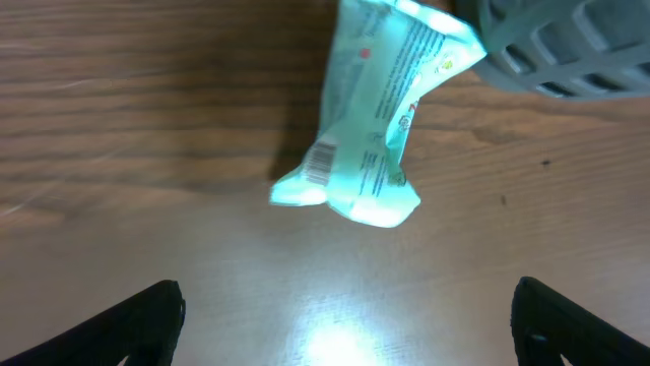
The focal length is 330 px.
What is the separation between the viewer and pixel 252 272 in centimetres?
18.9

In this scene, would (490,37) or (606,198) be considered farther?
(606,198)

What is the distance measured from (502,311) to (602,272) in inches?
3.11

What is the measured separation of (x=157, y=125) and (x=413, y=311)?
0.609 feet

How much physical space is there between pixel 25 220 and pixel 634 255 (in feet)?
1.238

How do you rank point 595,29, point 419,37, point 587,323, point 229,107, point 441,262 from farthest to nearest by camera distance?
1. point 441,262
2. point 229,107
3. point 419,37
4. point 595,29
5. point 587,323

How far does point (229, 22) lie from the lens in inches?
7.06

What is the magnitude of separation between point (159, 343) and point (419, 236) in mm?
154

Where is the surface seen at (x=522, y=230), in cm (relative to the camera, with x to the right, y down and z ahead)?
(12.7, 3.0, 21.4)

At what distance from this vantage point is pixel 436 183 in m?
0.203

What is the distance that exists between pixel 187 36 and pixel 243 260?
0.127 meters

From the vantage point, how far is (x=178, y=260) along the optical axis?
0.600ft

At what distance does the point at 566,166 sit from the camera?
0.216 metres

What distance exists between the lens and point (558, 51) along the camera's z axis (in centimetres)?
13.0

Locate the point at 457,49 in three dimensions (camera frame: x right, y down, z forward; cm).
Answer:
(6.5, -6.7, 16.4)

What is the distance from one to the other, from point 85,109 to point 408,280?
8.09 inches

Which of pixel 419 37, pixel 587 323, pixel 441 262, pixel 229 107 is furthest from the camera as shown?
pixel 441 262

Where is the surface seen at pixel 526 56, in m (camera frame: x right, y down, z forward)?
(0.090, -0.058, 0.148)

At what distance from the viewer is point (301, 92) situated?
0.615 feet

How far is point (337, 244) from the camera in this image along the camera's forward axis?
0.196 m

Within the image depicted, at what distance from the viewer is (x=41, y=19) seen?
0.166 m

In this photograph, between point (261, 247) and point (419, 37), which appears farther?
point (261, 247)

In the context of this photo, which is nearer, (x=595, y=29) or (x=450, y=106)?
(x=595, y=29)
